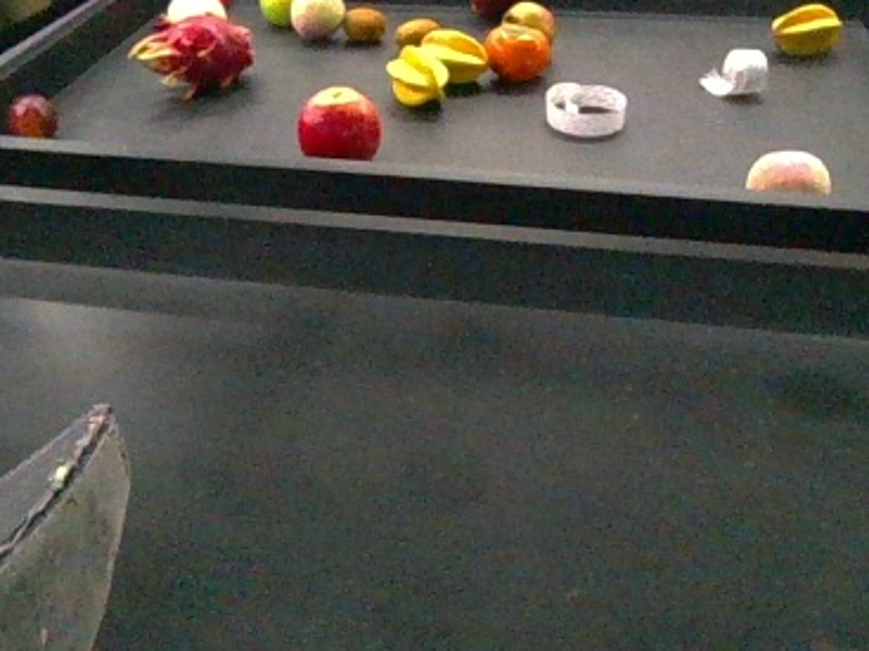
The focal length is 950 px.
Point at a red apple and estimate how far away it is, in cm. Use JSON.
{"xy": [337, 121], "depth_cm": 103.1}
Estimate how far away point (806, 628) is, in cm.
55.6
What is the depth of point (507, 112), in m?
1.172
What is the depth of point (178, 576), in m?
0.597
